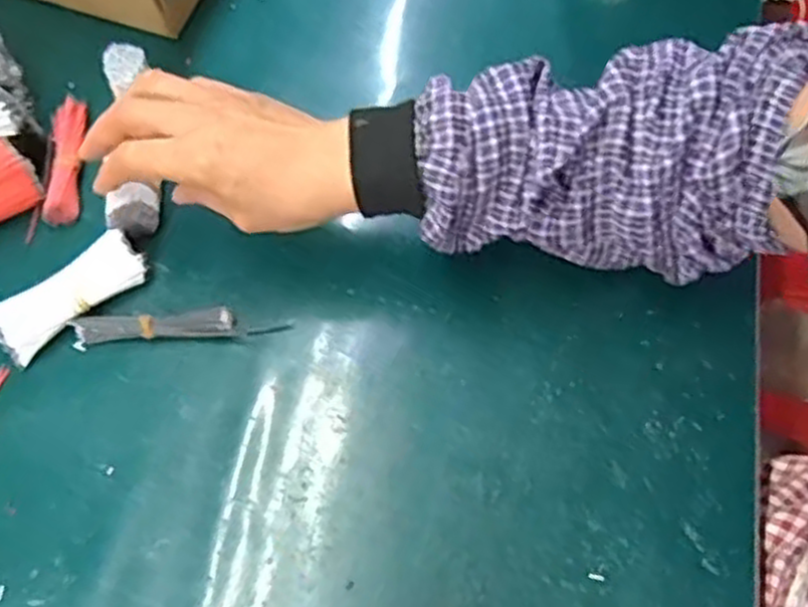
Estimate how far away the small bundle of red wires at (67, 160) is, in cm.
49.5
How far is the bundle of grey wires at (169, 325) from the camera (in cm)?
44.4
